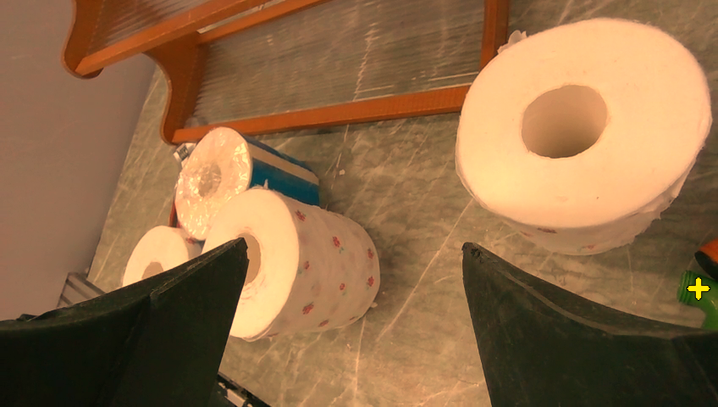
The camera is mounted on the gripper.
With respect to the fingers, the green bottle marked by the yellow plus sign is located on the right.
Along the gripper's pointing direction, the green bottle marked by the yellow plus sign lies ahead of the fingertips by 1.8 centimetres.
